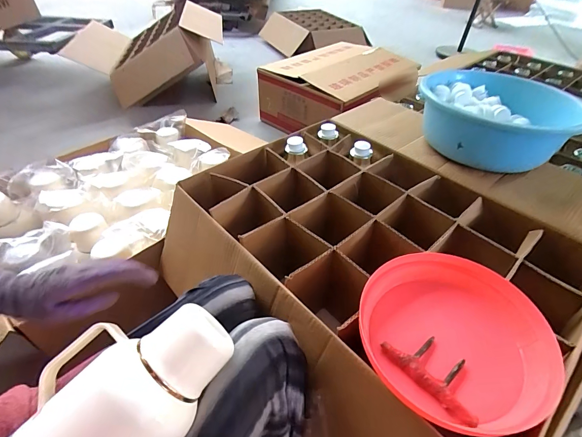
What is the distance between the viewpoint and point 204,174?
69.5 cm

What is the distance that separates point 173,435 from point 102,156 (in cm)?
97.3

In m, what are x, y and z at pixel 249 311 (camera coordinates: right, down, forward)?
(-0.058, 0.129, 0.444)

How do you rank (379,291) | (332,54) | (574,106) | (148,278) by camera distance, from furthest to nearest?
(332,54) → (574,106) → (379,291) → (148,278)

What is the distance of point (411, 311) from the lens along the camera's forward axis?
449mm

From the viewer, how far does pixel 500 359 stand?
38.9 cm

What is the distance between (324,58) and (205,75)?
782mm

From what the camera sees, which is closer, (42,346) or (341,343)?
(341,343)

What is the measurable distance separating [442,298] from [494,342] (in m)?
0.082

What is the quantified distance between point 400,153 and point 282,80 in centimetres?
99.1

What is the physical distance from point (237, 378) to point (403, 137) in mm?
781

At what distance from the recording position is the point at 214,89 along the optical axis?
2.213 m

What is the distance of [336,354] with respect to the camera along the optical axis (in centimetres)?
42.4

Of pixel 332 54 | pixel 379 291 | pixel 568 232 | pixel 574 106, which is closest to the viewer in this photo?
pixel 379 291

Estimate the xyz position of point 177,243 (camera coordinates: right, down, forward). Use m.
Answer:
(-0.239, 0.054, 0.682)

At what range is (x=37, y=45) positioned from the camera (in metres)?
2.002

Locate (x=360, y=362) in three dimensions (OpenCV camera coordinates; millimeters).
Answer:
(88, 183, 402)

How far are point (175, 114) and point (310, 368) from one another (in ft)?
3.456

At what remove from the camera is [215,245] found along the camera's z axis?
23.18 inches

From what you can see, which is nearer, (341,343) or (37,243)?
(341,343)

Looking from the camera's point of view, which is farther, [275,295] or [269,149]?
[269,149]

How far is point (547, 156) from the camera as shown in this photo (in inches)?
26.37

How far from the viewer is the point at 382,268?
455 mm
